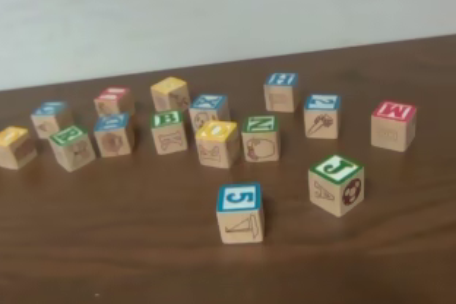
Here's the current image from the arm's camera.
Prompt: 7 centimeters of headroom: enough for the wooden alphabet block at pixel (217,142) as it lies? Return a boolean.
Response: True

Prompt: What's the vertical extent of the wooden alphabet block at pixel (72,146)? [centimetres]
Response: 3.3

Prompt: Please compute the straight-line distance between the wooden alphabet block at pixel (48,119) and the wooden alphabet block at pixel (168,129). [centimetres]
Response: 14.1

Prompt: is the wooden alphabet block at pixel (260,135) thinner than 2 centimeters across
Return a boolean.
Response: False

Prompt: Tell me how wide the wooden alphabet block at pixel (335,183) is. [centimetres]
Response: 3.9

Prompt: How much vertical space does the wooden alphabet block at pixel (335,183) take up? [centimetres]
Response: 3.1

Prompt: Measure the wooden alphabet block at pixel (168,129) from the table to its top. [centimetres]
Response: 3.2

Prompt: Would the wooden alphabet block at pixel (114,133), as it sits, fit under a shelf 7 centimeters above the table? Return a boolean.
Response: True

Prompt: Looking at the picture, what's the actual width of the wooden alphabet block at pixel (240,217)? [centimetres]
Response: 3.2

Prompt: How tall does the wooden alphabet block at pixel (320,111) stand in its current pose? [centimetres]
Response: 3.1

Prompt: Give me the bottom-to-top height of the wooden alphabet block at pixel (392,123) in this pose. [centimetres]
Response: 3.1

